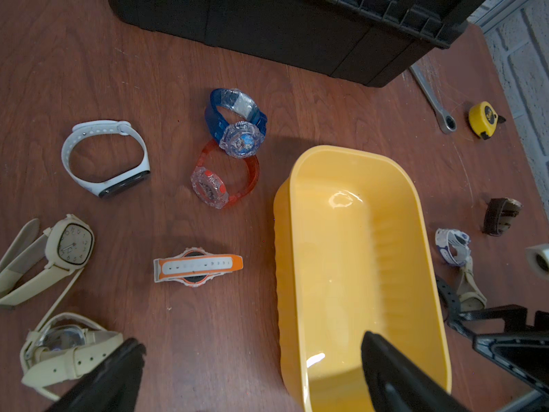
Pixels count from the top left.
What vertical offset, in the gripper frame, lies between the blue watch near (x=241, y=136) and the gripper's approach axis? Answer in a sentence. To bring the jaws onto the blue watch near (x=241, y=136) vertically in the wrist view, the gripper should travel 4.7cm up.
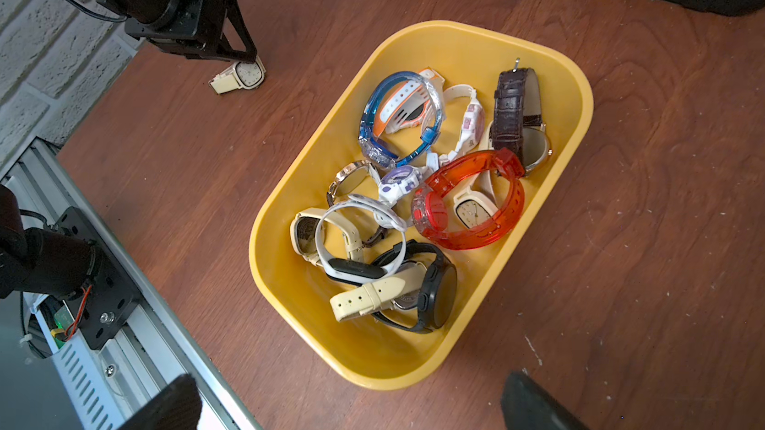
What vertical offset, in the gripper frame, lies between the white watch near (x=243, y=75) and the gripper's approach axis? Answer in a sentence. To bring the jaws onto the white watch near (x=243, y=75) vertically in the wrist view, the gripper should travel 6.5cm up.
